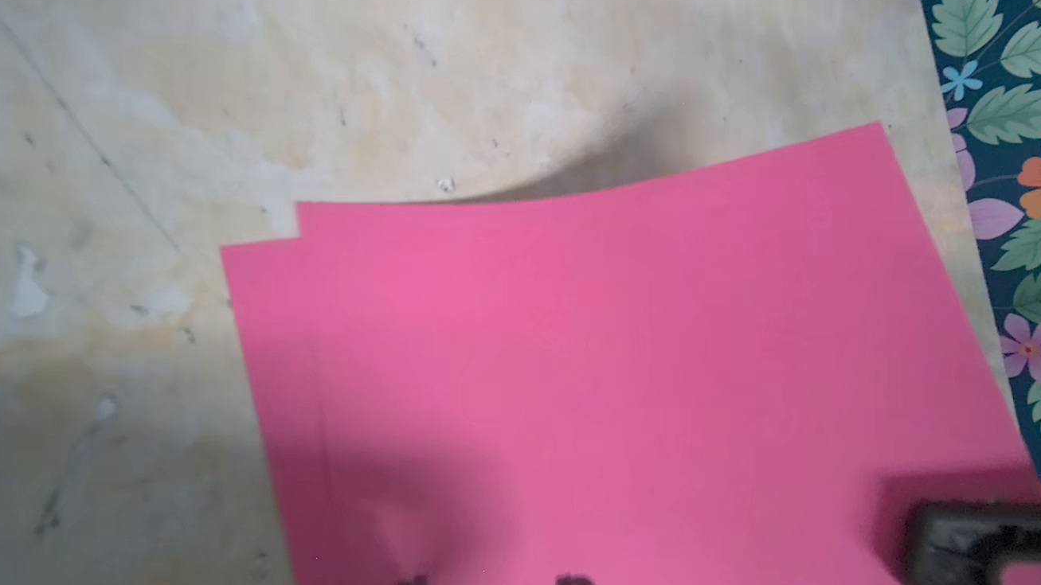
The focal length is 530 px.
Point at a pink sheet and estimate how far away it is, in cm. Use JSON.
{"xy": [646, 388], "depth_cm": 12.8}
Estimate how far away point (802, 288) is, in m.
0.130
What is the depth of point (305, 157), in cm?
10.9
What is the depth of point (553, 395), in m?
0.126
